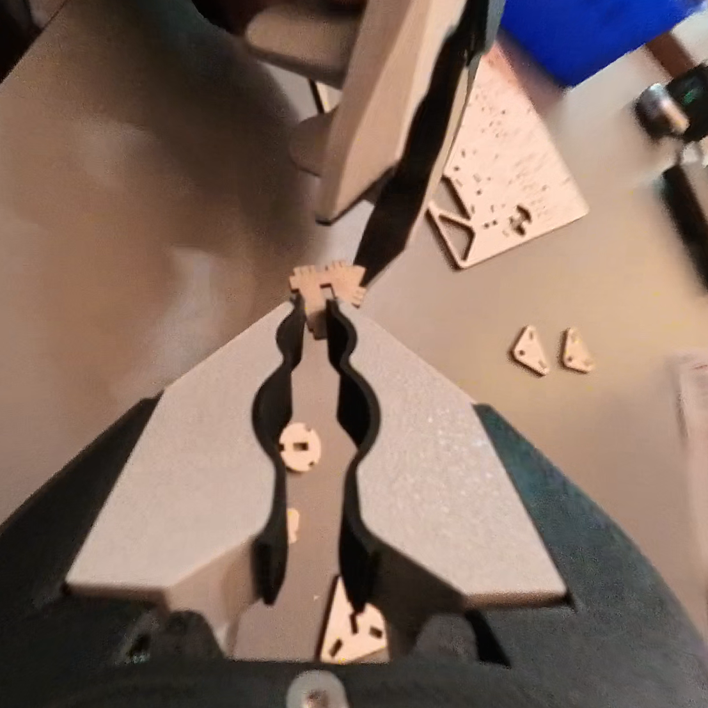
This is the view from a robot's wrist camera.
The camera's distance to point (481, 333) comes out to 0.281 m.
The camera's distance to point (479, 489) comes out to 0.079 m.
The camera's distance to point (104, 210) comes out to 0.170 m.
The camera's distance to point (228, 24) comes out to 0.195 m.
The camera's distance to point (671, 373) comes out to 0.411 m.
The camera's distance to point (219, 39) comes out to 0.229 m.
